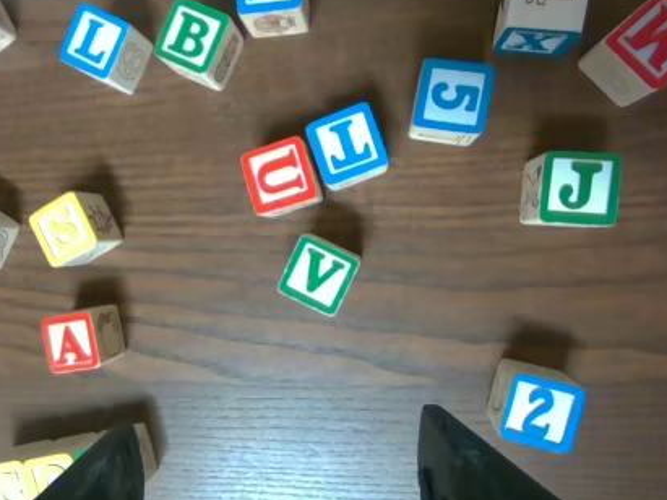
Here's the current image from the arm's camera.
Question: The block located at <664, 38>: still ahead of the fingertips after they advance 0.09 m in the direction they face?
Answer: Yes

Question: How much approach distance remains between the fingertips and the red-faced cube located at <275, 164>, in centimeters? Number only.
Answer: 16.9

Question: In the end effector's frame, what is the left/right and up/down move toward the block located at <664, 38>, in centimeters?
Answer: right 15.9; up 6.7

